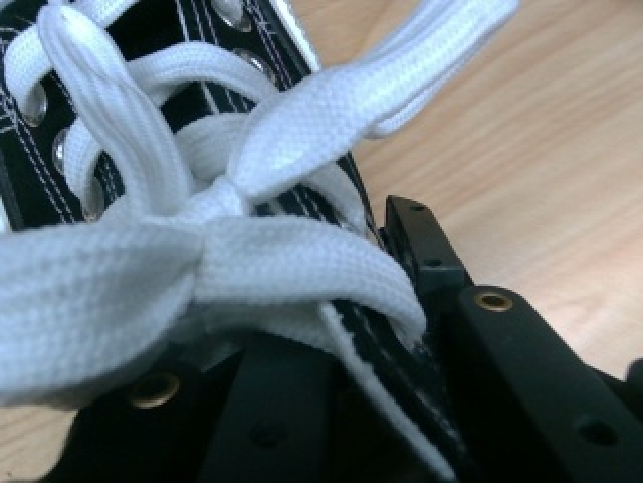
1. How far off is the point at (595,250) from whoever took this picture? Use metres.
about 0.144 metres
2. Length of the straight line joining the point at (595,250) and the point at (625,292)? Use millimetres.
about 17 millimetres
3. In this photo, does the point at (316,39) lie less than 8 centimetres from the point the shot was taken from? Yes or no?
no
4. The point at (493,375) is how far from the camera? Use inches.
about 2.4 inches
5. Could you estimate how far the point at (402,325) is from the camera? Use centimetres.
about 7.5 centimetres
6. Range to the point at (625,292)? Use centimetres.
about 14.2 centimetres
